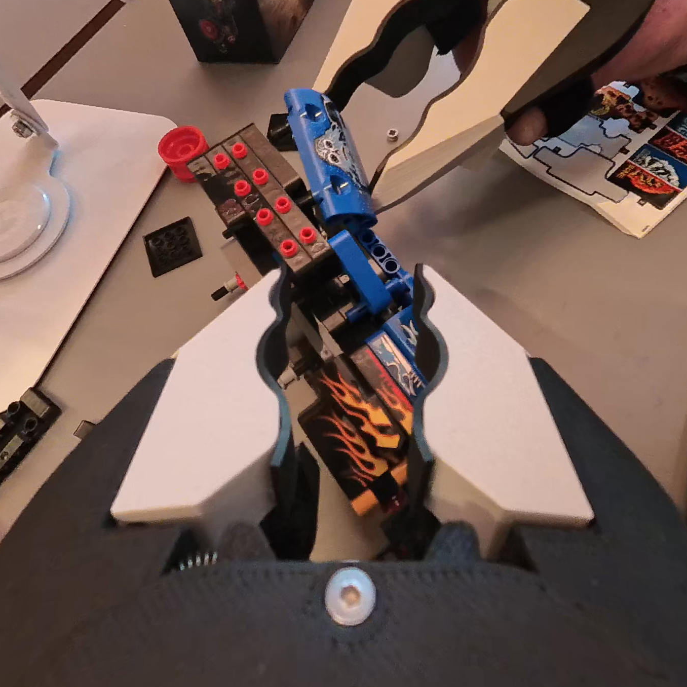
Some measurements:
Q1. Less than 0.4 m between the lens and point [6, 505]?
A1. yes

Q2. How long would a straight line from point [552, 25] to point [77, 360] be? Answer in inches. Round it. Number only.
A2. 11

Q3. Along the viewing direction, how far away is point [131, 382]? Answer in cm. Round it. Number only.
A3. 23

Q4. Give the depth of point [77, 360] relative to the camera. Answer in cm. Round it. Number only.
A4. 24

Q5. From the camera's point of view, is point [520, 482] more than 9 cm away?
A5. no

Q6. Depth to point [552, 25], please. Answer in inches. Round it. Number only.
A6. 5

